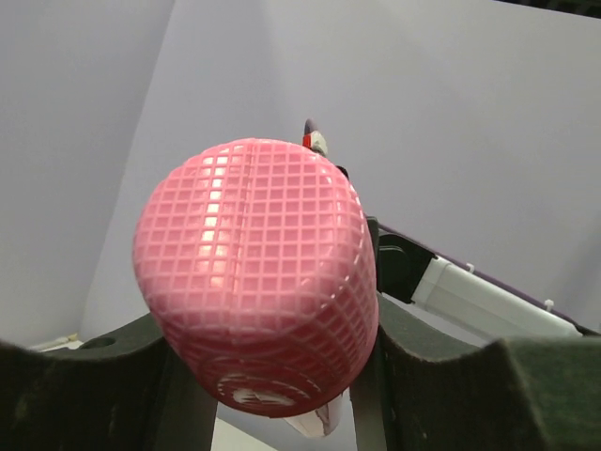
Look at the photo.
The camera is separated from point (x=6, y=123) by 61.3 cm.
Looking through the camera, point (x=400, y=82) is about 68.1 cm away.
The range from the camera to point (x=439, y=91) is 66.4 cm.
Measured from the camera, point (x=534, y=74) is 62.6 cm away.
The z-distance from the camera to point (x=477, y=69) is 64.6 cm.
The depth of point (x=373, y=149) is 69.7 cm.
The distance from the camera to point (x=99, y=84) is 74.4 cm.
